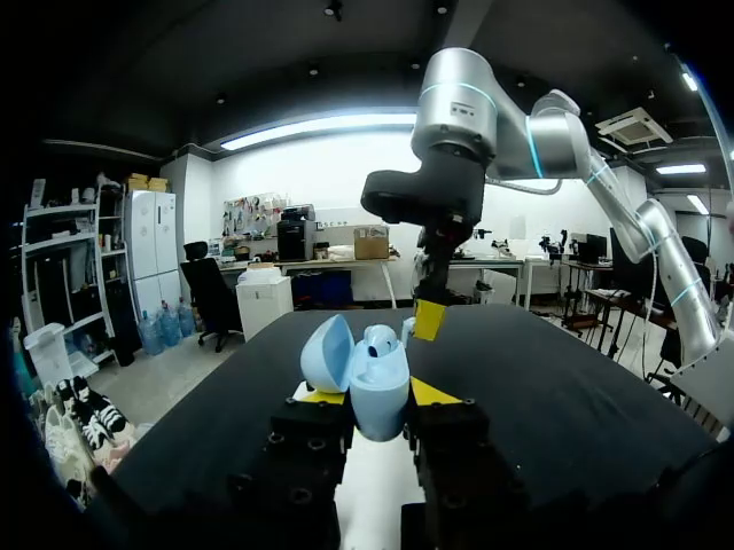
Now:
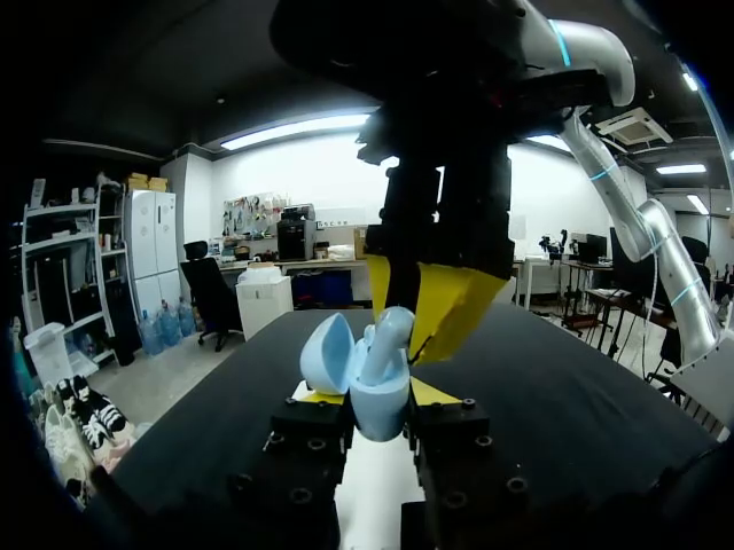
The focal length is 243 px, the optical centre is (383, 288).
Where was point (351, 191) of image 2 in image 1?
[351, 192]
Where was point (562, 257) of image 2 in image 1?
[562, 257]
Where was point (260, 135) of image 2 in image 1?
[261, 136]
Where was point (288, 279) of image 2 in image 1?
[288, 279]
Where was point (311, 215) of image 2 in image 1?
[311, 216]
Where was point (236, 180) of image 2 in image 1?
[236, 180]
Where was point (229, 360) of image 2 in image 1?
[230, 360]
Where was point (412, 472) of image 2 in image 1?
[412, 472]
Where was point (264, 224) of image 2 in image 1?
[264, 224]
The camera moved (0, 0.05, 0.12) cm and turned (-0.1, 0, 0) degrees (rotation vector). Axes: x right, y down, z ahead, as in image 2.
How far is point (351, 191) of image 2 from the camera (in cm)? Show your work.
Same point in image 1: (351, 192)
Lens distortion: small
Corrected for the turn = (351, 192) rotated by (0.1, 0, 0) degrees = (351, 192)
Shift in y = 192 − 191 = 1 px, too small to triangulate
Estimated depth ≈ 293.3 cm
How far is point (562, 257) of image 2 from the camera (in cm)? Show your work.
Same point in image 1: (562, 257)
Lens distortion: too large to triangulate
Estimated depth ≈ 243.5 cm
